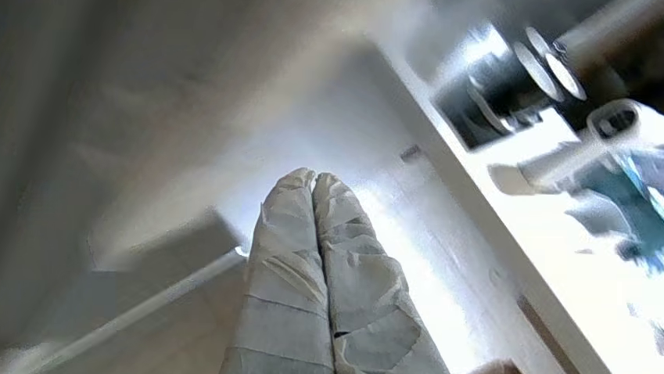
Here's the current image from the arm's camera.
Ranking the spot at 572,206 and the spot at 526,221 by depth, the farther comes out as the spot at 572,206.
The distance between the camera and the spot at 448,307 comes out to 6.6 feet.
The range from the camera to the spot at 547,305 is 2.5 feet.
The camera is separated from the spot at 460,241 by 7.5 feet.
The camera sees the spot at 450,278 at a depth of 6.9 feet.
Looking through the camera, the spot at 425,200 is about 7.5 feet away.
